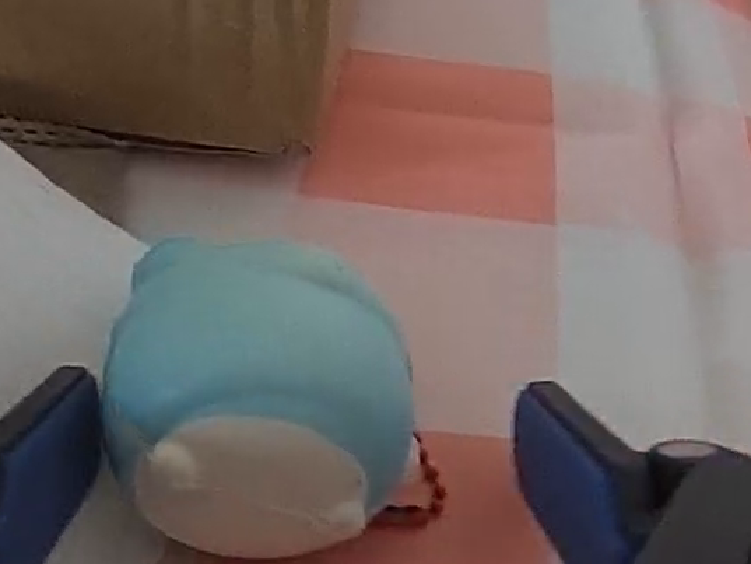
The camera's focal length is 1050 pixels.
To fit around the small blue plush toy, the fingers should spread 4.2 cm.
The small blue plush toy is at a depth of 13.1 cm.
